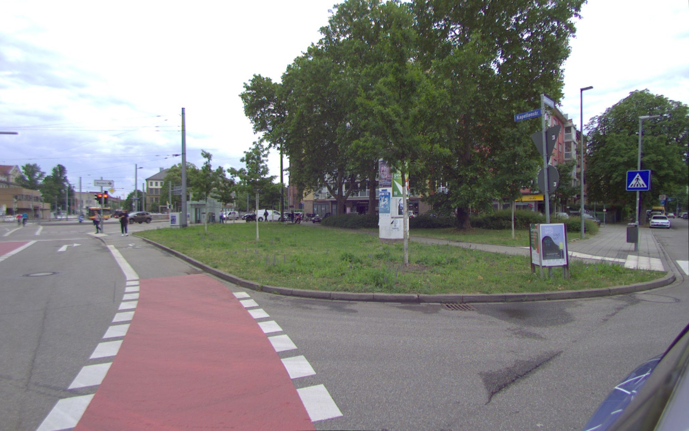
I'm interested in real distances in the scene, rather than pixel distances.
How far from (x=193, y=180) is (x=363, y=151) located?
18.4 m

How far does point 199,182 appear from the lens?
24471 mm

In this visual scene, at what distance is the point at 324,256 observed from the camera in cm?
1107

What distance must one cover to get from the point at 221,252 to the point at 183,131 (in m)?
21.9

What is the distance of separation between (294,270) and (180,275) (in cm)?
285

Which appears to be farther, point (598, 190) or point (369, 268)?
point (598, 190)

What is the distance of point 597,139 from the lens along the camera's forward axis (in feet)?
163

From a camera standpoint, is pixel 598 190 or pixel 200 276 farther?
pixel 598 190

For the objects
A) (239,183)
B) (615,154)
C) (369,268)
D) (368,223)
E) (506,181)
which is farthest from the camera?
(615,154)

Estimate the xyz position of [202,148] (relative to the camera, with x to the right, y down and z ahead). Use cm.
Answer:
(-957, -418, 2476)

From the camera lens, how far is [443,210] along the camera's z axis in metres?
23.8

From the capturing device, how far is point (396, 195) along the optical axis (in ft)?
51.5

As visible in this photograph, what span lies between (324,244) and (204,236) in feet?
25.8

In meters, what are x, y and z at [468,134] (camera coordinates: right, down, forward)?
(9.66, -5.58, 26.79)

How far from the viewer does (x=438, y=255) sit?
11.5 metres

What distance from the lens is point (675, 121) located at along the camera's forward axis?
141 feet

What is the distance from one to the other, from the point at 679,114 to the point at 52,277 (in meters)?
60.9

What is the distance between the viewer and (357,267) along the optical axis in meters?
8.24

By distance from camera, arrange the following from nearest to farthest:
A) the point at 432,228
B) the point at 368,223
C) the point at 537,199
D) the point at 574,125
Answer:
1. the point at 432,228
2. the point at 368,223
3. the point at 537,199
4. the point at 574,125

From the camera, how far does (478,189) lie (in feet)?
67.3

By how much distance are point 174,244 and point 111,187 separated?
18127 mm

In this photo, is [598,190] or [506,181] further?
[598,190]

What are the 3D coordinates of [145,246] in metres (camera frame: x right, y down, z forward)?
(-9.08, 1.58, 16.66)
